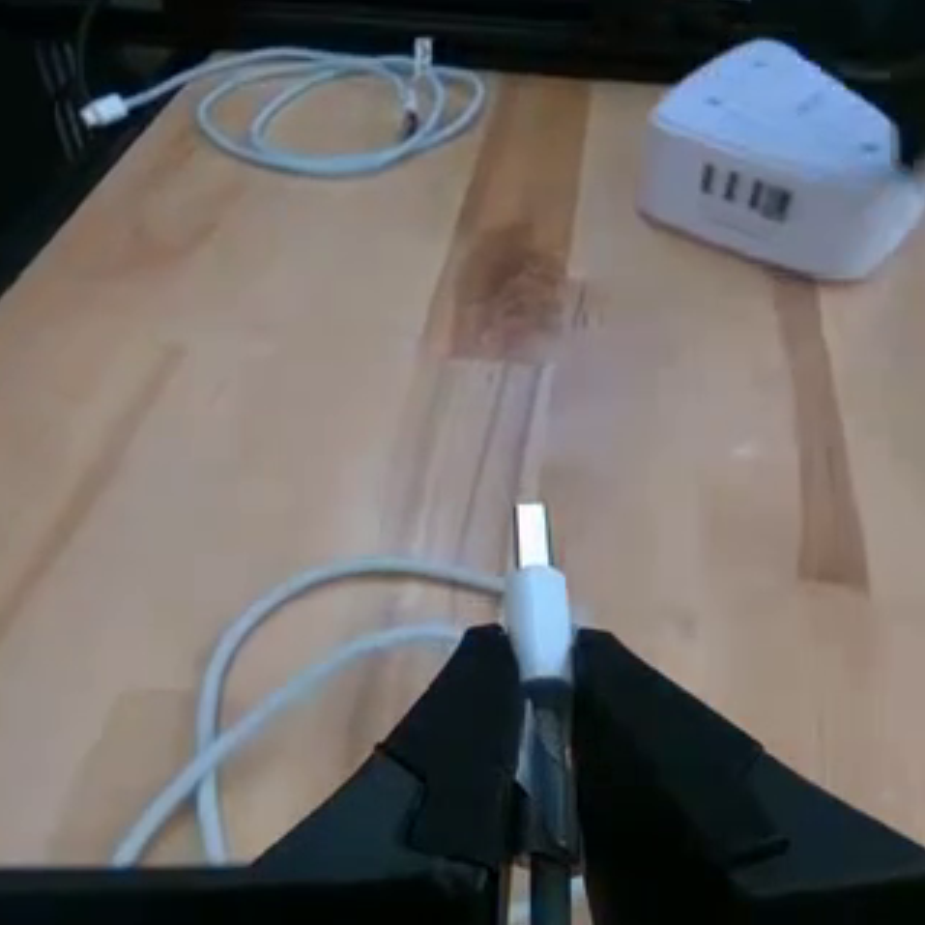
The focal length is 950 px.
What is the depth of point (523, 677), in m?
0.096
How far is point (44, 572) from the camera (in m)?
0.251
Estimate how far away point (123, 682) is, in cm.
22.8
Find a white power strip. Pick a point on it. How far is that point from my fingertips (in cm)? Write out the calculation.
Where the fingertips would meet: at (560, 671), depth: about 10.9 cm
White power strip: at (772, 175), depth: about 33.4 cm
Forward = object depth - fingertip depth = 33.4 - 10.9 = 22.5 cm
Right of the fingertips: about 9.8 cm
Down from the fingertips: about -13.8 cm
Straight-line distance = sqrt(forward^2 + right^2 + down^2) = sqrt(22.5^2 + 9.8^2 + (-13.8)^2) = 28.2 cm
